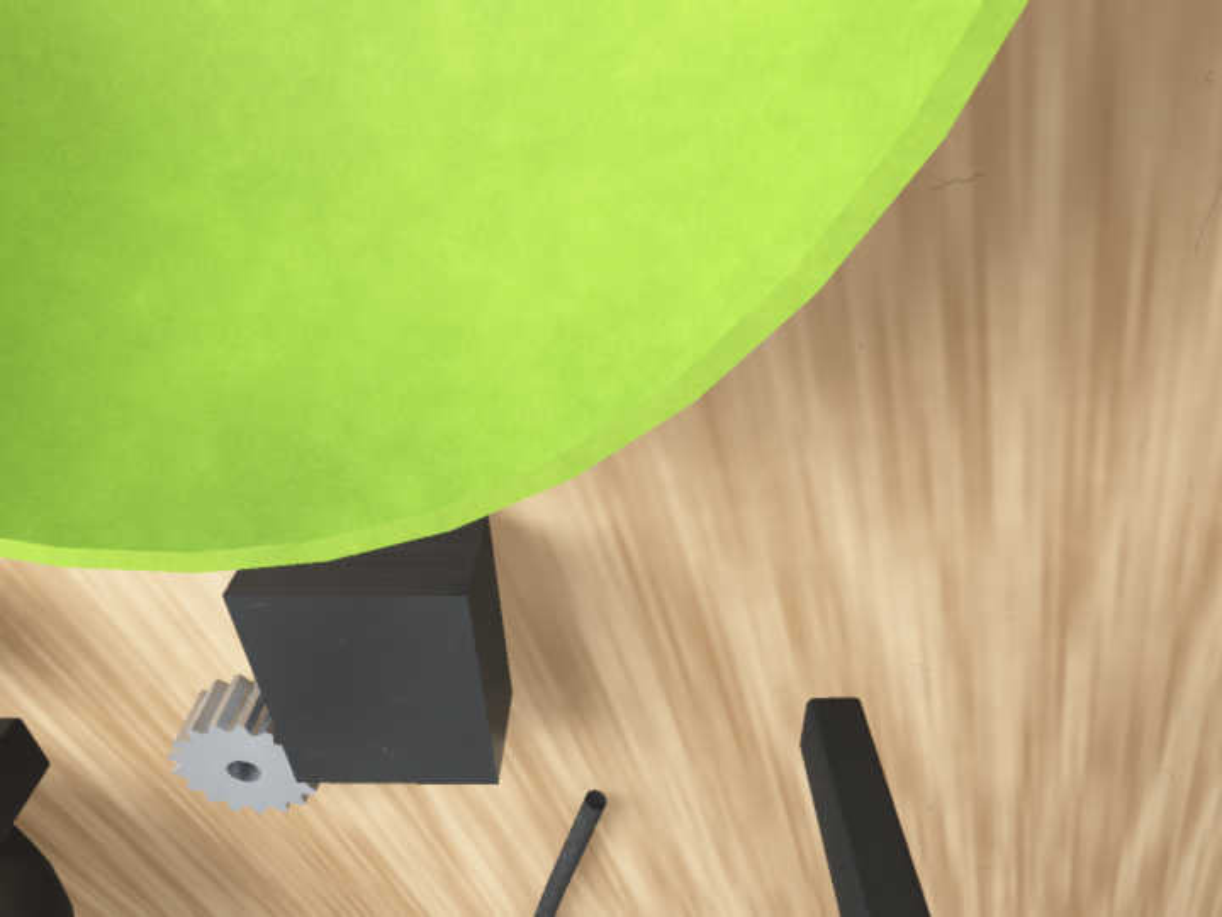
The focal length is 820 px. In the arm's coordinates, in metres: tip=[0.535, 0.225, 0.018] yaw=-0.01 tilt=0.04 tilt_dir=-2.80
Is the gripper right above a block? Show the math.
Block: at (382, 661)
Going straight down, the gripper lands at: (476, 508)
Error right in the image ≈ -0.015 m
Error up in the image ≈ -0.016 m
Image right, in the arm's axes = (cos(yaw), sin(yaw)) = (cos(-0.01), sin(-0.01)) = (1.000, -0.010)
Image up, in the arm's axes = (-sin(yaw), cos(yaw)) = (0.010, 1.000)
Move = error right * image right + error up * image up = -0.015 * (1.000, -0.010) + (-0.016) * (0.010, 1.000) = (-0.015, -0.016) m
Target = tip + move = (0.535, 0.225) + (-0.015, -0.016) = (0.520, 0.209) m
Distance to move = sqrt((-0.015)^2 + (-0.016)^2) = 0.022 m
Lined up (within 0.02 m)? 0.022 >= 0.02, so no
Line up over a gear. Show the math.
Gear: at (236, 751)
Going straight down, the gripper lands at: (476, 508)
Error right in the image ≈ -0.058 m
Error up in the image ≈ -0.058 m
Image right, in the arm's axes = (cos(yaw), sin(yaw)) = (cos(-0.01), sin(-0.01)) = (1.000, -0.010)
Image up, in the arm's axes = (-sin(yaw), cos(yaw)) = (0.010, 1.000)
Move = error right * image right + error up * image up = -0.058 * (1.000, -0.010) + (-0.058) * (0.010, 1.000) = (-0.059, -0.057) m
Target = tip + move = (0.535, 0.225) + (-0.059, -0.057) = (0.476, 0.168) m
Distance to move = sqrt((-0.059)^2 + (-0.057)^2) = 0.082 m
Lined up already (within 0.02 m)? 0.082 >= 0.02, so no
